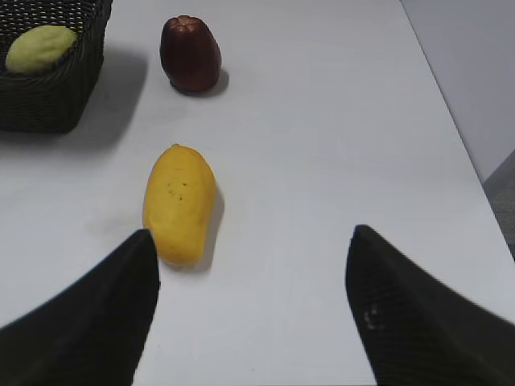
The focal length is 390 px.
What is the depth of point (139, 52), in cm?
56.3
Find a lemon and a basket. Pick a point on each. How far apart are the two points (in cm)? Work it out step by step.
Lemon: at (39, 48), depth ≈ 45.0 cm
Basket: at (56, 104), depth ≈ 40.9 cm
Gap in the image plane ≈ 8.1 cm
Depth gap = 45.0 − 40.9 = 4.1 cm
Distance = √(gap in the image plane² + depth gap²) = √(8.1² + 4.1²) = 9.1 cm
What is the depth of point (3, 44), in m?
0.544
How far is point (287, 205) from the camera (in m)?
0.397
